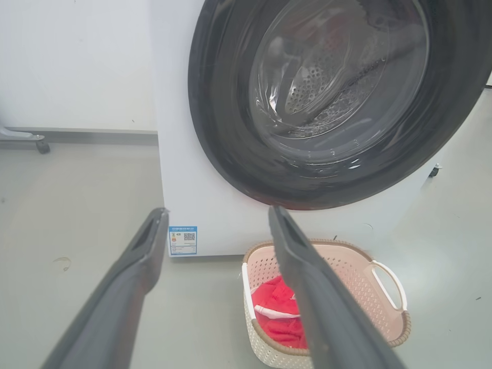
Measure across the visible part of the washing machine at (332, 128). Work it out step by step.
Real size: about 53.2 cm
Edge pixels: (157, 128), (457, 128)
Size in the image = 457 - 157 = 300 px
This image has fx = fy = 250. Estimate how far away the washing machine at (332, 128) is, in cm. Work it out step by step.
Depth = focal length * real size / size in the image = 250 * 53.2 / 300 = 44.3 cm
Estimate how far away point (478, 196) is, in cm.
107.4
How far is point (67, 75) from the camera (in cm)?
98.9
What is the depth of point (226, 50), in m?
0.360
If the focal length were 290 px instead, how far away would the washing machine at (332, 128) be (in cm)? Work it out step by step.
Depth = focal length * real size / size in the image = 290 * 53.2 / 300 = 51.4 cm
